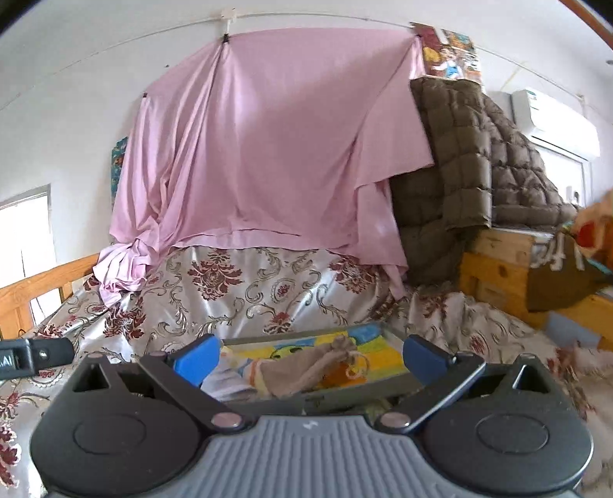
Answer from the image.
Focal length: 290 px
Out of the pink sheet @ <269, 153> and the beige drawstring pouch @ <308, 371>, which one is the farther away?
The pink sheet

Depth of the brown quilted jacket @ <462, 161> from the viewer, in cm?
62.4 cm

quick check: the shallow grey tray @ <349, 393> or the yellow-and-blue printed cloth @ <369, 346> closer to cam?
The shallow grey tray

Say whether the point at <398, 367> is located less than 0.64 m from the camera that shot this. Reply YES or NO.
YES

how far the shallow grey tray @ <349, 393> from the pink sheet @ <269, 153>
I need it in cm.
94.0 cm

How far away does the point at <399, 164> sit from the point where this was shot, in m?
0.782 m

